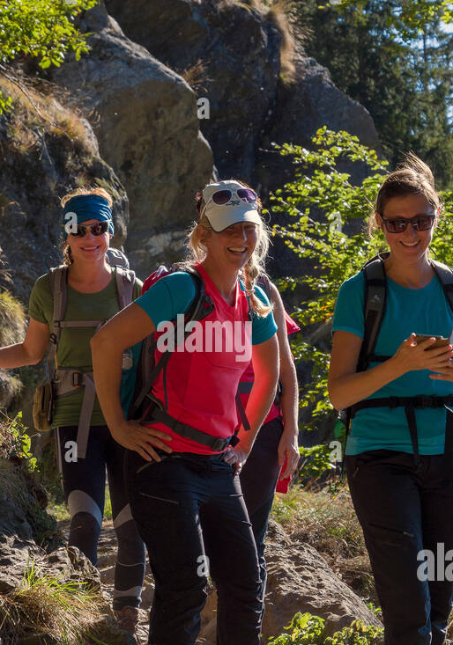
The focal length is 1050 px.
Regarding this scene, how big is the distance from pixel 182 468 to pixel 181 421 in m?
0.19

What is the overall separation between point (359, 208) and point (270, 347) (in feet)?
26.7

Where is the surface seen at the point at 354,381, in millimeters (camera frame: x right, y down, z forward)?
(497, 230, 4067)

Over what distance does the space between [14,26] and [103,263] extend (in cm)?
367

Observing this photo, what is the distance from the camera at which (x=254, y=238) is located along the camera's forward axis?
4.37 metres

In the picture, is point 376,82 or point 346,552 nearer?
point 346,552

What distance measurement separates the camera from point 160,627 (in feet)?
14.0

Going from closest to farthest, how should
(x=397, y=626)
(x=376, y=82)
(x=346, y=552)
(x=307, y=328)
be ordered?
(x=397, y=626) → (x=346, y=552) → (x=307, y=328) → (x=376, y=82)

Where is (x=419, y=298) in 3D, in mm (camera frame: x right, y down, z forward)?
(791, -96, 4334)

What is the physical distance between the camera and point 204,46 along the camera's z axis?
889 inches

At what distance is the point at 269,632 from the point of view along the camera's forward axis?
6.81 meters

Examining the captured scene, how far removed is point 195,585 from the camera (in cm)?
418

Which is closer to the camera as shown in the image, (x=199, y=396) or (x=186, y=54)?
(x=199, y=396)

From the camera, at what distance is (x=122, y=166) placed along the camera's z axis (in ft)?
55.9

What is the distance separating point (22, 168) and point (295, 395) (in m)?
7.41

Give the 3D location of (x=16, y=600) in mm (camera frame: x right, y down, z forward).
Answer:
(-823, 1090, 4036)

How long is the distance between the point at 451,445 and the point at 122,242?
35.5 feet

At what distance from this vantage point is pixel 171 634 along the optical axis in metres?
4.23

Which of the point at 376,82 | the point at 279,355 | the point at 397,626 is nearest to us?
the point at 397,626

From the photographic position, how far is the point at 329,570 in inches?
307

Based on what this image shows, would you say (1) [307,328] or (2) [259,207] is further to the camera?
(1) [307,328]

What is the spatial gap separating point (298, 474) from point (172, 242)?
6.06 m

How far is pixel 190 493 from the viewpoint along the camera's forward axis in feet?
13.8
